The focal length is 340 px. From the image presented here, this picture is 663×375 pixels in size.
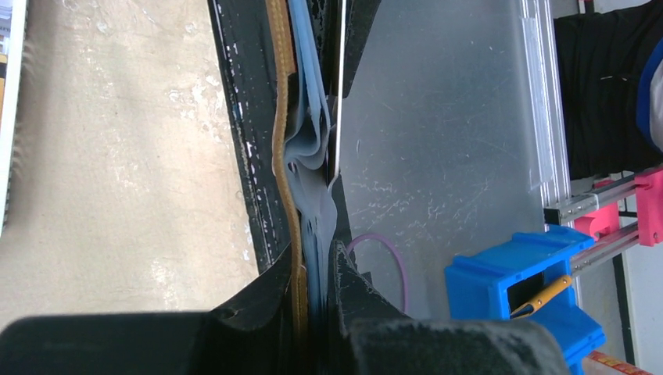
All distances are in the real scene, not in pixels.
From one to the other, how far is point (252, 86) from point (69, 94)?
6.92 inches

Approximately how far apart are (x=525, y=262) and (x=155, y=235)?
1.517ft

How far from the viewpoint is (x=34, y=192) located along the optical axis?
309 mm

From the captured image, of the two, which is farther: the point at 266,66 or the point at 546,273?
the point at 546,273

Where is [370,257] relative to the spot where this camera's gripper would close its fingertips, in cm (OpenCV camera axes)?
(5.3, 6.7, 31.0)

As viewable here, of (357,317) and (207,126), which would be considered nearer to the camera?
(357,317)

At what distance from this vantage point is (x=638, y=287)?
2.075 metres

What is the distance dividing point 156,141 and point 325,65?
0.306 m

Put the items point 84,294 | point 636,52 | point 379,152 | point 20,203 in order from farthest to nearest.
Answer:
point 636,52, point 379,152, point 84,294, point 20,203

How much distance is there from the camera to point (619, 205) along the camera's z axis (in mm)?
683

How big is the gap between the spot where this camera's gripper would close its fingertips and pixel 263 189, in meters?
0.263

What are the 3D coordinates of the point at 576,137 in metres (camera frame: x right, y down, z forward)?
(0.617, -0.137, 0.855)

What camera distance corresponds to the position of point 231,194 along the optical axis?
1.265ft

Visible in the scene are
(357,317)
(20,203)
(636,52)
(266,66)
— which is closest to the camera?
(357,317)

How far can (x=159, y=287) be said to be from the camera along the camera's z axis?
35.6 centimetres

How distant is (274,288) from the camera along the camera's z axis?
0.088 m

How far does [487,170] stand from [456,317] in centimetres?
23.9

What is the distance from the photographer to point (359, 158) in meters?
0.447

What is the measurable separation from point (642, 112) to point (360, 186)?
0.790 meters

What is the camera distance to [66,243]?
320mm

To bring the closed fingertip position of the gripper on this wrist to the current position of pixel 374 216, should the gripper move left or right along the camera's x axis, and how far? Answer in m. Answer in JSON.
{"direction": "right", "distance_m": 0.060}

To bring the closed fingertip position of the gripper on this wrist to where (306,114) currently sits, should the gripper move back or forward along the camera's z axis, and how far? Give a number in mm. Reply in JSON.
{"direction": "back", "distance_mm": 59}

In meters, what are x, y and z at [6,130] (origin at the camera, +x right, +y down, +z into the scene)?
(-0.266, -0.048, 0.268)

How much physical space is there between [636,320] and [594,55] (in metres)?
2.168

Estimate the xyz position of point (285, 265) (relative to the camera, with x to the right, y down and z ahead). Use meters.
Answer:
(-0.016, 0.024, 0.107)

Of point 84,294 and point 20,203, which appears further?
point 84,294

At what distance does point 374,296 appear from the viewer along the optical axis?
0.084 meters
